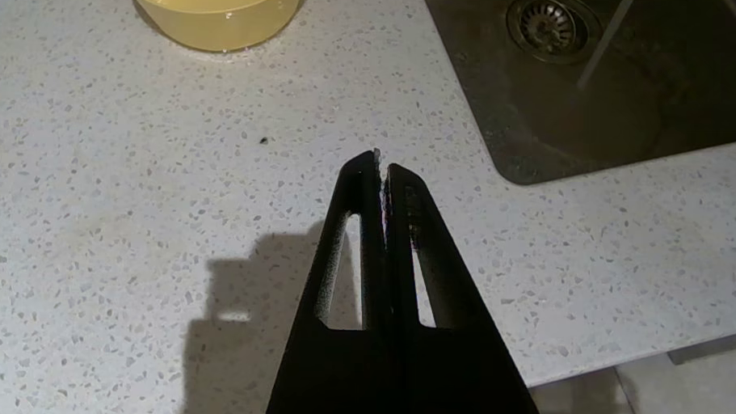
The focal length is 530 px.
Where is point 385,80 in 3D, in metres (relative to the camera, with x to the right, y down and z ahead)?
(0.010, -0.077, 0.321)

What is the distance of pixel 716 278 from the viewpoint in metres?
0.293

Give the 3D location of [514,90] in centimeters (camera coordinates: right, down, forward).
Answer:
(15.9, -12.8, 58.8)

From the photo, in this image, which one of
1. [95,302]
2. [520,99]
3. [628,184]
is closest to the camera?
[95,302]

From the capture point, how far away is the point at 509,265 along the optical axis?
28.3cm

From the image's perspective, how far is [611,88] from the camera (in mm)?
598

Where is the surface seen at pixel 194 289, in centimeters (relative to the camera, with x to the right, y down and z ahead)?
(-8.8, 4.2, 25.8)

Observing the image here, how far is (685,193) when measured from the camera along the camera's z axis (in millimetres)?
312

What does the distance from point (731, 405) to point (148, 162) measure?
3.779ft

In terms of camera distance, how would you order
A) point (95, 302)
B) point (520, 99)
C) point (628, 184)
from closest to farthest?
point (95, 302) < point (628, 184) < point (520, 99)

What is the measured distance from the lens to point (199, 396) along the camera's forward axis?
23.9 cm

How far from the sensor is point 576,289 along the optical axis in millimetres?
282

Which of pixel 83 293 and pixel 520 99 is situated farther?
pixel 520 99

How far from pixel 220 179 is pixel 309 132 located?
0.189 ft

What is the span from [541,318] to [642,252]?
2.82 inches

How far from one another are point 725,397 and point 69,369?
116.2cm

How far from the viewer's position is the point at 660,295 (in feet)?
0.937

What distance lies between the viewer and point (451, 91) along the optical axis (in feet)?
1.063

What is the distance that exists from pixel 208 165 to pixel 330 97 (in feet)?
0.271

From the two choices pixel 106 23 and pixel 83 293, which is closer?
pixel 83 293

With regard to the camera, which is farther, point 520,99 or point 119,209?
point 520,99

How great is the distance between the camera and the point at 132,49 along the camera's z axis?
0.309m

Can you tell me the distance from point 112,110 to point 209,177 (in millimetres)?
73
